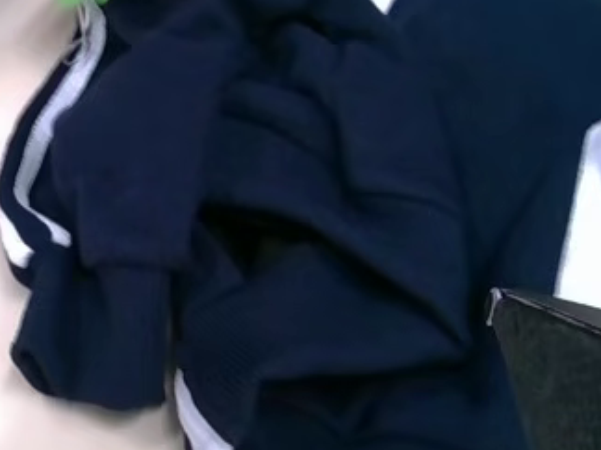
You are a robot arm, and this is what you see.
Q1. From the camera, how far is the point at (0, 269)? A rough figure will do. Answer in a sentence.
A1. The point at (0, 269) has a depth from the camera of 11 inches.

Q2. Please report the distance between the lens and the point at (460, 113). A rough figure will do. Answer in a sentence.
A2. The point at (460, 113) appears at a camera distance of 11 inches.

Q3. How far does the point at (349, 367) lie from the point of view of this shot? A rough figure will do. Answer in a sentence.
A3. As far as I can tell, the point at (349, 367) is 8 inches from the camera.

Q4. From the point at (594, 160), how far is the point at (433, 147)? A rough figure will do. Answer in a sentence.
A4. The vector from the point at (594, 160) to the point at (433, 147) has a length of 2 inches.

